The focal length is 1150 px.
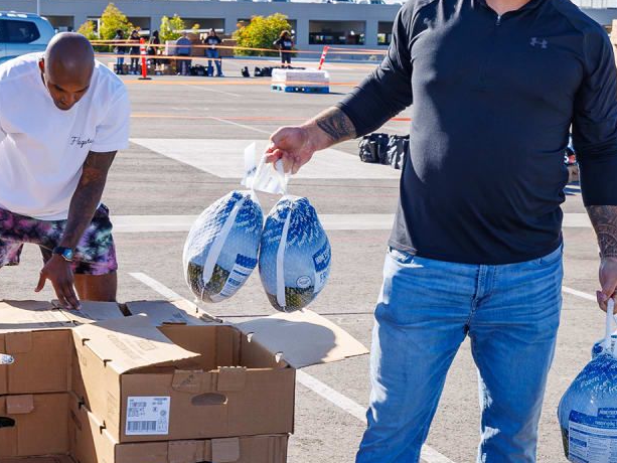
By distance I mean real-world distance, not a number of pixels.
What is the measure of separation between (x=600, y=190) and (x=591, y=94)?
353 millimetres

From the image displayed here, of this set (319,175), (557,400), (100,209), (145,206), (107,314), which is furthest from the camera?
(319,175)

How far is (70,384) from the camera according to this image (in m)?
4.10

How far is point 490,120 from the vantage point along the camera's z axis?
355cm

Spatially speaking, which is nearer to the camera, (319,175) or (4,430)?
(4,430)

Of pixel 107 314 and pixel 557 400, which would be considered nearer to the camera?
pixel 107 314

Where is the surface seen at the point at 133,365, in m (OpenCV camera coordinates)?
(-0.54, 0.41, 3.57)

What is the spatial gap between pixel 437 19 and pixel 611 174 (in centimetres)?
77

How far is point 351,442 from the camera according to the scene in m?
5.58

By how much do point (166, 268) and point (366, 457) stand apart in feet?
18.9

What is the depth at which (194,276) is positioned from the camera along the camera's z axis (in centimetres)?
399

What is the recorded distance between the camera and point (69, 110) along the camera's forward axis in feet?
16.0

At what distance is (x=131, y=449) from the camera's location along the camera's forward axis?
3611mm

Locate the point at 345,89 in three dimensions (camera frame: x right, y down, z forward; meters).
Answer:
(1.26, -4.80, 38.54)

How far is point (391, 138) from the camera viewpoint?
17173mm

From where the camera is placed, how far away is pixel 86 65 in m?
4.61

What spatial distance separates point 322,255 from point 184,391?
717 mm

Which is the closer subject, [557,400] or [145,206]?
[557,400]

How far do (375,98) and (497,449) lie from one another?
50.0 inches

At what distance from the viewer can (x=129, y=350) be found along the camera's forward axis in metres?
3.77

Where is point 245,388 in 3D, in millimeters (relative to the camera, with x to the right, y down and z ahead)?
(-202, 501, 3696)

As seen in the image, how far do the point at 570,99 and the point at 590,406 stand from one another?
0.98 m

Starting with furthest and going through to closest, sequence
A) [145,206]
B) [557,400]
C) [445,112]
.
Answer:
[145,206] → [557,400] → [445,112]
